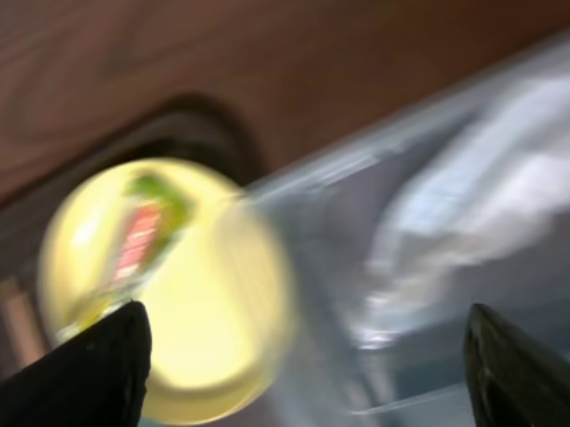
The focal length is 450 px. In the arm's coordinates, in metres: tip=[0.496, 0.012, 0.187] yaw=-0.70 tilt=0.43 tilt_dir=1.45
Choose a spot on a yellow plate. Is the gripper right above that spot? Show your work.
Yellow plate: pixel (215, 294)
Spot straight below the gripper: (378, 214)
Offset right in the picture: about -0.111 m
Offset up in the picture: about -0.062 m
Picture right, in the arm's axes = (cos(yaw), sin(yaw)) = (cos(-0.70), sin(-0.70)) = (0.765, -0.644)
Picture up, in the arm's axes = (-sin(yaw), cos(yaw)) = (0.644, 0.765)
Move = offset right * picture right + offset up * picture up = -0.111 * (0.765, -0.644) + (-0.062) * (0.644, 0.765) = (-0.125, 0.024) m
Target = tip + move = (0.496, 0.012) + (-0.125, 0.024) = (0.371, 0.036) m
Distance to move = sqrt((-0.125)^2 + 0.024^2) = 0.127 m
Lined up (within 0.02 m)? 0.127 >= 0.02, so no
